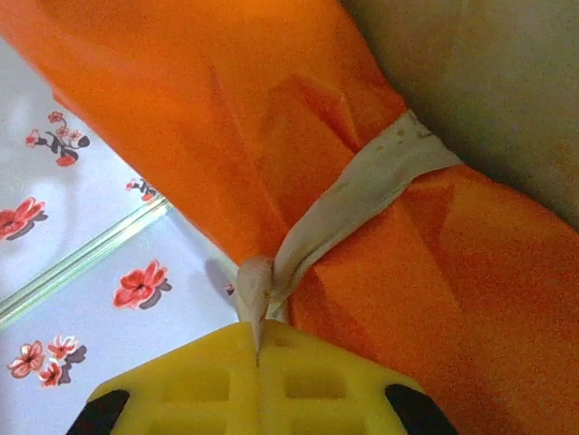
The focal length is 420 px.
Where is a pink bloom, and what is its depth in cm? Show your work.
Position in the image: (30, 359)
Edge pixels: (9, 368), (41, 352)
Size in the image = sqrt((41 - 9)^2 + (368 - 352)^2) = 36 px
Actual size ≈ 6.4 cm
Depth = focal length * actual size / size in the image = 420 * 6.4 / 36 = 74.7 cm
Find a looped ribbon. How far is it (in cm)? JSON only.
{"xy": [407, 151], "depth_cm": 7.4}
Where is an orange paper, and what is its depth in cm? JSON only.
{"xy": [197, 39], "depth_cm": 7.8}
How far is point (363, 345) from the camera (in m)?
0.08
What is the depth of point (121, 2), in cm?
8.3
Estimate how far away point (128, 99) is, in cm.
9.4
